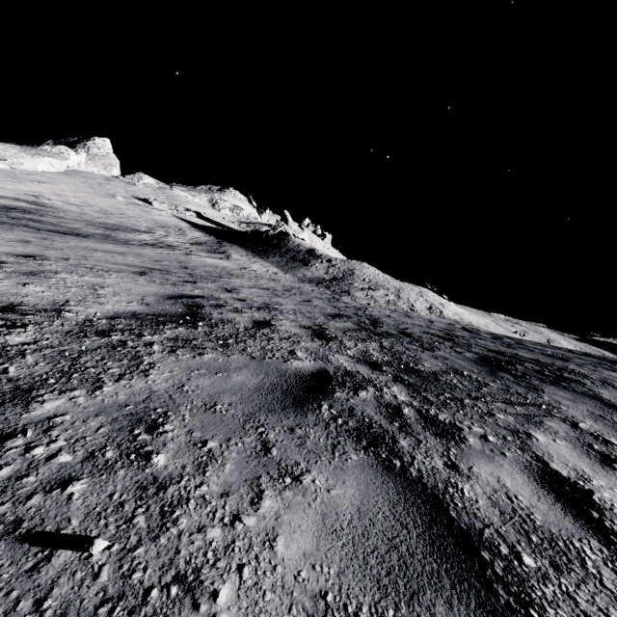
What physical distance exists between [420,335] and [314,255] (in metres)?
19.5

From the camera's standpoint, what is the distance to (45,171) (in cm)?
3083

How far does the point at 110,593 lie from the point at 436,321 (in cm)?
1622

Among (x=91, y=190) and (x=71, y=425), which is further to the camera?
(x=91, y=190)

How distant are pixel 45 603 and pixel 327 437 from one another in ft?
4.87

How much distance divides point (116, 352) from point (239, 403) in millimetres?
1370

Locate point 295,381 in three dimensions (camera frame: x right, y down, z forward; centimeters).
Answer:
(-12, 69, 294)

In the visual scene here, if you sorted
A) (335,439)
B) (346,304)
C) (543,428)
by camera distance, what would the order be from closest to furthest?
1. (335,439)
2. (543,428)
3. (346,304)

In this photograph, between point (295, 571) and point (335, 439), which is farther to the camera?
point (335, 439)

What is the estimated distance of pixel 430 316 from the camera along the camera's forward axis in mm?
18609

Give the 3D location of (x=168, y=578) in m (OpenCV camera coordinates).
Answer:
(-0.48, 0.92, 1.05)

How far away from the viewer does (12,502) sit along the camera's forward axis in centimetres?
121

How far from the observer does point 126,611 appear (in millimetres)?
940

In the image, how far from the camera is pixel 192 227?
32.1 meters

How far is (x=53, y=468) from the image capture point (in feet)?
4.65

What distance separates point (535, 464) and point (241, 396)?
88.3 inches

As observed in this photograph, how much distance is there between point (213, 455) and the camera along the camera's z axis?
5.58ft

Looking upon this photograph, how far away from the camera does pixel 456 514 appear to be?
1.61 metres

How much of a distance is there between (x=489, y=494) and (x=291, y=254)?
2503 cm

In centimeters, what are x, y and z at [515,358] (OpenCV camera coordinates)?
(429, 103, 641)

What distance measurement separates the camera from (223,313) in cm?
523

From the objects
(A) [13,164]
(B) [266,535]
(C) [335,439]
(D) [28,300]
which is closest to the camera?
(B) [266,535]

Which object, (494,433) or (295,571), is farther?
(494,433)
